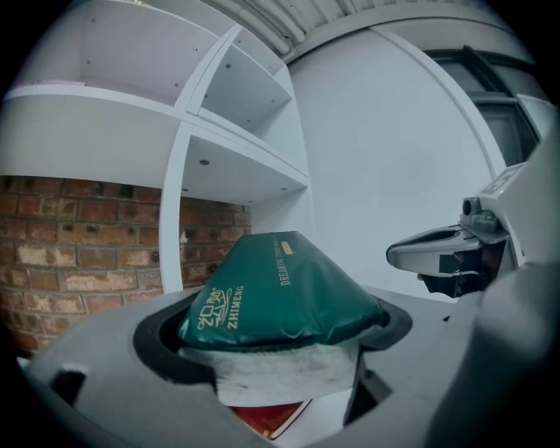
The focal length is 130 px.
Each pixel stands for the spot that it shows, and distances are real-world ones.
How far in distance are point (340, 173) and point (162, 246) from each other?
2.278 ft

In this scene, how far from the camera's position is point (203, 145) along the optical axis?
13.4cm

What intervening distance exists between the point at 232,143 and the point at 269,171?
0.080 meters

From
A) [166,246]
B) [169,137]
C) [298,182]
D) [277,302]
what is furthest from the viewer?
[298,182]

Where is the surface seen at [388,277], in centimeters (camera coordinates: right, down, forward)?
(45.9, 23.3, 44.7)

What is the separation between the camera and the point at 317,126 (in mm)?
674

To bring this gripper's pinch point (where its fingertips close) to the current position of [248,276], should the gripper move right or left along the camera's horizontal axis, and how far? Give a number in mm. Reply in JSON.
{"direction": "left", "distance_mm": 32}

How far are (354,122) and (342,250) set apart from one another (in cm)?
66.1

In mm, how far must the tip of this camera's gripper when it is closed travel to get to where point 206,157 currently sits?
190

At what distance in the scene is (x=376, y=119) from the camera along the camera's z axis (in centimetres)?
46.3

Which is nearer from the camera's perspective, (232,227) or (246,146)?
(246,146)

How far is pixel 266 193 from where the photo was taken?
336mm

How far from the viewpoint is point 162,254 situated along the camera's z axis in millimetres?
87

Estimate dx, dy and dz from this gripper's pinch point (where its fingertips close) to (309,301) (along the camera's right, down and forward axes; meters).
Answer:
(0.007, -0.013, -0.048)

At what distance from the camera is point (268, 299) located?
6.5 centimetres

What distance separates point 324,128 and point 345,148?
199mm

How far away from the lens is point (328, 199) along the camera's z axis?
63.6 cm

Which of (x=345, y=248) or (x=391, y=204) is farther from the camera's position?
(x=345, y=248)

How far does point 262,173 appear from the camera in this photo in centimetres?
22.8

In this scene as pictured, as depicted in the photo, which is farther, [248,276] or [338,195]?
[338,195]

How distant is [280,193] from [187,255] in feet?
1.090

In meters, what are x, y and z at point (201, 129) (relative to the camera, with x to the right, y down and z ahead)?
(-0.093, -0.110, 0.122)

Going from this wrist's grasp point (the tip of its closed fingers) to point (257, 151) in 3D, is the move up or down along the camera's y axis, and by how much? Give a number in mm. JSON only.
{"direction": "up", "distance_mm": 166}

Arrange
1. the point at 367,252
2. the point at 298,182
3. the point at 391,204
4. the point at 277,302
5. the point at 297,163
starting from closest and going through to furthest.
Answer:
the point at 277,302, the point at 298,182, the point at 297,163, the point at 391,204, the point at 367,252

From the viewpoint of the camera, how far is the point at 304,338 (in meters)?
0.044

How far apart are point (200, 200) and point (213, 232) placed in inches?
4.49

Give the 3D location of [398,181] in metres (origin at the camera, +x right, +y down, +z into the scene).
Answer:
(0.491, -0.175, 0.430)
